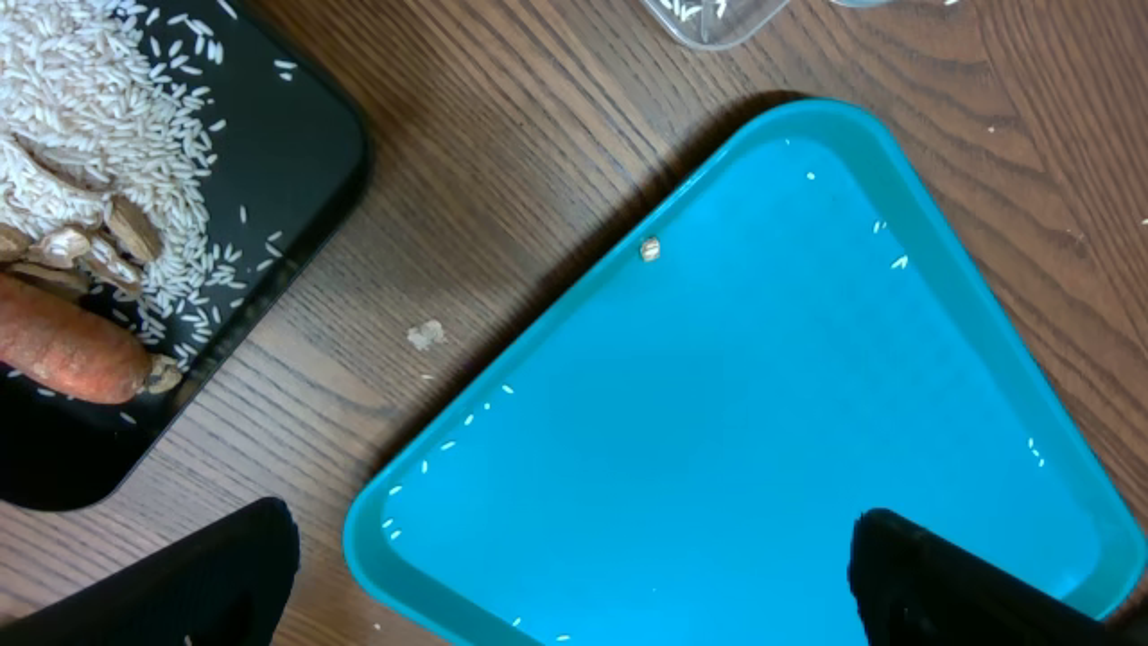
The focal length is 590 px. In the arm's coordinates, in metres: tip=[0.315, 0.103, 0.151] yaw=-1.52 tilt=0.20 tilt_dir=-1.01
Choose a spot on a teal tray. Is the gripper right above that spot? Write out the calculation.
Teal tray: at (779, 379)
Spot straight below the gripper: (508, 272)
Gap right in the picture ≈ 0.128 m
Gap up in the picture ≈ -0.058 m
Picture right, in the arm's axes = (cos(yaw), sin(yaw)) = (cos(-1.52), sin(-1.52)) = (0.051, -0.999)
Picture up, in the arm's axes = (-sin(yaw), cos(yaw)) = (0.999, 0.051)
Move = gap right * picture right + gap up * picture up = 0.128 * (0.051, -0.999) + (-0.058) * (0.999, 0.051) = (-0.051, -0.131) m
New position = tip + move = (0.315, 0.103) + (-0.051, -0.131) = (0.264, -0.028) m
Length of the move = sqrt((-0.051)^2 + (-0.131)^2) = 0.141 m
Lined up (within 0.02 m)? 0.141 >= 0.02, so no
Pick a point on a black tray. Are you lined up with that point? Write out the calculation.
Black tray: at (293, 167)
Spot straight below the gripper: (508, 272)
Gap right in the picture ≈ -0.077 m
Gap up in the picture ≈ 0.043 m
Picture right, in the arm's axes = (cos(yaw), sin(yaw)) = (cos(-1.52), sin(-1.52)) = (0.051, -0.999)
Picture up, in the arm's axes = (-sin(yaw), cos(yaw)) = (0.999, 0.051)
Move = gap right * picture right + gap up * picture up = -0.077 * (0.051, -0.999) + 0.043 * (0.999, 0.051) = (0.039, 0.079) m
New position = tip + move = (0.315, 0.103) + (0.039, 0.079) = (0.354, 0.182) m
Length of the move = sqrt(0.039^2 + 0.079^2) = 0.088 m
Lined up (within 0.02 m)? 0.088 >= 0.02, so no
